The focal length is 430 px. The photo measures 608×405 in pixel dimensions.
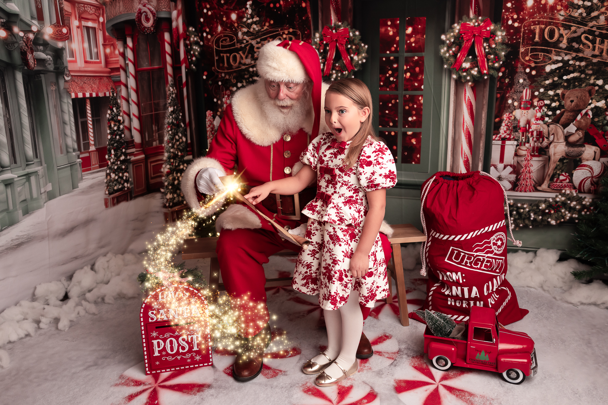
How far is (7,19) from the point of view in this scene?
2.21 m

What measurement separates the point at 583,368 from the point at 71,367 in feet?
8.40

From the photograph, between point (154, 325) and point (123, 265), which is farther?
point (123, 265)

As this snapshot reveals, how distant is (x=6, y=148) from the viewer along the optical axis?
2289 millimetres

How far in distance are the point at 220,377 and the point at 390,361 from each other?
0.86m

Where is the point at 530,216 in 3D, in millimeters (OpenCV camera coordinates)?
(1653, 101, 3111)

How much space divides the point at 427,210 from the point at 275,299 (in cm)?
116

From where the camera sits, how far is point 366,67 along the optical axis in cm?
329

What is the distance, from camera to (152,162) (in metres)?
3.41

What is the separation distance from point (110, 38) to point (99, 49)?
0.44 feet

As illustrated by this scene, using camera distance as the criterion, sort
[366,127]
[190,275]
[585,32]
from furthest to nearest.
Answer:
[585,32] → [190,275] → [366,127]

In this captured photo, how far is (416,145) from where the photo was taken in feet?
10.9

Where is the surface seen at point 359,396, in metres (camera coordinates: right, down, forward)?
(0.25, 0.88, 1.94)

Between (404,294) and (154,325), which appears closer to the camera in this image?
(154,325)

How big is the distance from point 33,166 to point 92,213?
1.84 feet

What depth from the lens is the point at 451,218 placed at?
2393 millimetres

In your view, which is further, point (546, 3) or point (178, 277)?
point (546, 3)

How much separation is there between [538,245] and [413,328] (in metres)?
1.39

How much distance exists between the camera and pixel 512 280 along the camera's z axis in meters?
2.97

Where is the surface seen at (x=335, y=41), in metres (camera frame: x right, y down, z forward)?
(0.23, -1.17, 3.10)

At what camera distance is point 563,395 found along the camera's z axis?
1.91 metres

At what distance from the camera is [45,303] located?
2.68m

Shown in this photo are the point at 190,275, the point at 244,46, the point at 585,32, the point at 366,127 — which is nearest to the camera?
the point at 366,127
